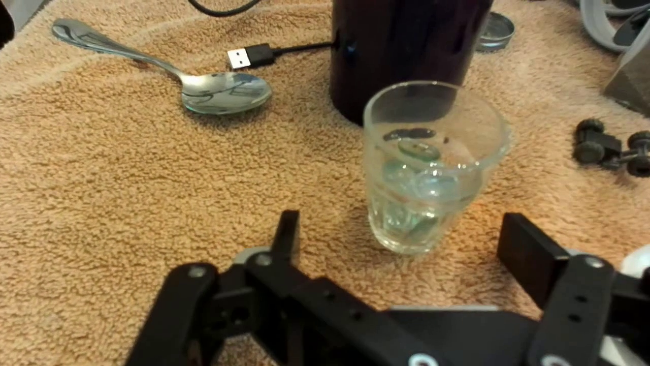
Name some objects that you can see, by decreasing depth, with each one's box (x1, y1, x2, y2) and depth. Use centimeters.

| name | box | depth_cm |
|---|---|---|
| round metal lid | [476, 12, 515, 52] | 28.8 |
| black USB cable | [188, 0, 332, 69] | 25.2 |
| metal spoon | [52, 19, 272, 115] | 20.9 |
| dark purple cup | [330, 0, 493, 125] | 18.1 |
| clear drinking glass | [364, 81, 510, 254] | 15.8 |

